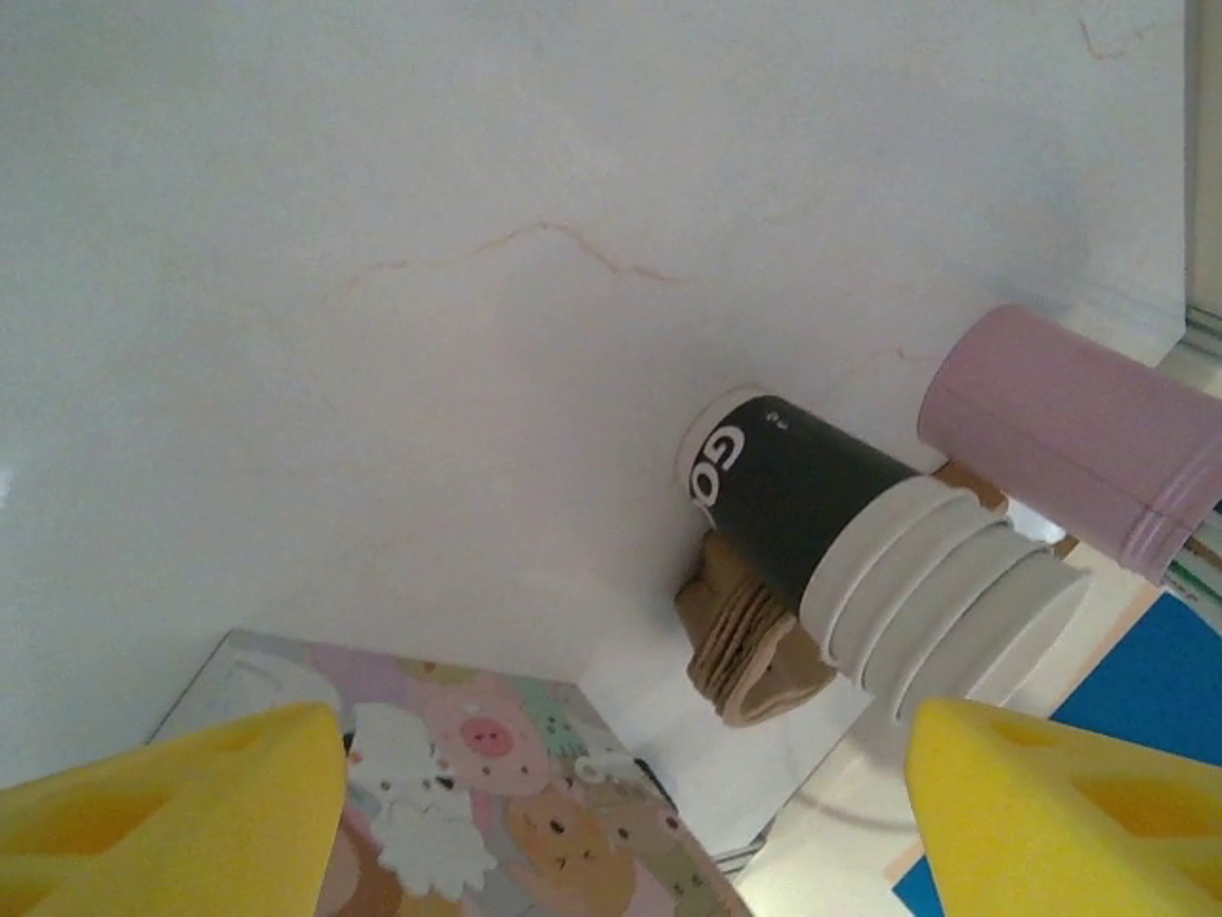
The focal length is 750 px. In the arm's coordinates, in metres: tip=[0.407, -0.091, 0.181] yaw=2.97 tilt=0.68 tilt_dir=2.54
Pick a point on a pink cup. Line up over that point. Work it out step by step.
Pink cup: at (1070, 440)
Where the gripper would land: (245, 268)
Offset right in the image ≈ 0.356 m
Offset up in the image ≈ -0.178 m
Image right, in the arm's axes = (cos(yaw), sin(yaw)) = (cos(2.97), sin(2.97)) = (-0.985, 0.171)
Image up, in the arm's axes = (-sin(yaw), cos(yaw)) = (-0.171, -0.985)
Move = offset right × image right + offset up × image up = 0.356 × (-0.985, 0.171) + (-0.178) × (-0.171, -0.985) = (-0.320, 0.236) m
New position = tip + move = (0.407, -0.091) + (-0.320, 0.236) = (0.087, 0.145) m
Length of the move = √((-0.320)² + 0.236²) = 0.398 m
Lined up before the move (within 0.02 m)? 0.398 ≥ 0.02, so no
